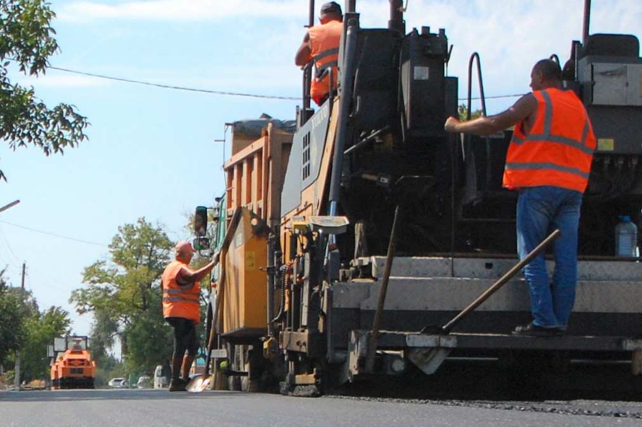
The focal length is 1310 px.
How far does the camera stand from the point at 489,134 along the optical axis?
7.90 metres

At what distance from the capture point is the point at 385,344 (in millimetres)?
7711

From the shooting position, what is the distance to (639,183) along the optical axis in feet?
29.2

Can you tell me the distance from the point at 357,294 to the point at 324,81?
2.36m

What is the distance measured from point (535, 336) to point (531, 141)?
116 centimetres

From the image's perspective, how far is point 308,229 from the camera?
8805 millimetres

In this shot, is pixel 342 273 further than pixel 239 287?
No

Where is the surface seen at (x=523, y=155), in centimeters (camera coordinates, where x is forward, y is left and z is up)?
(787, -122, 35)

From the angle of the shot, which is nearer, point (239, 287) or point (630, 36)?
point (630, 36)

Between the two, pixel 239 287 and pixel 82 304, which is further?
pixel 82 304

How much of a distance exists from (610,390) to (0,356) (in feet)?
189

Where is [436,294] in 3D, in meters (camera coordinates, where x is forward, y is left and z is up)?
(8.06, -0.71, -0.50)

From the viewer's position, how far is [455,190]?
355 inches

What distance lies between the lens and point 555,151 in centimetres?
784

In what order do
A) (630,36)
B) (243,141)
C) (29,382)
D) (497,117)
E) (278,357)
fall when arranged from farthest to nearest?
1. (29,382)
2. (243,141)
3. (278,357)
4. (630,36)
5. (497,117)

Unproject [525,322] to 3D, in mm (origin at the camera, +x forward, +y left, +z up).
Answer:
(8109, -1268, -678)

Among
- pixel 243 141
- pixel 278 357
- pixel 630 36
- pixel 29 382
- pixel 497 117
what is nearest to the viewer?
pixel 497 117

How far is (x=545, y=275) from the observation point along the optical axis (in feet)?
25.2

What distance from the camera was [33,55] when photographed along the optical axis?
18.4m

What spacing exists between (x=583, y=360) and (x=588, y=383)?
0.37 metres

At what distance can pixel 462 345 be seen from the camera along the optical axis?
7.72 metres

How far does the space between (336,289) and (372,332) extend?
21.4 inches

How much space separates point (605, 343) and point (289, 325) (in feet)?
8.84
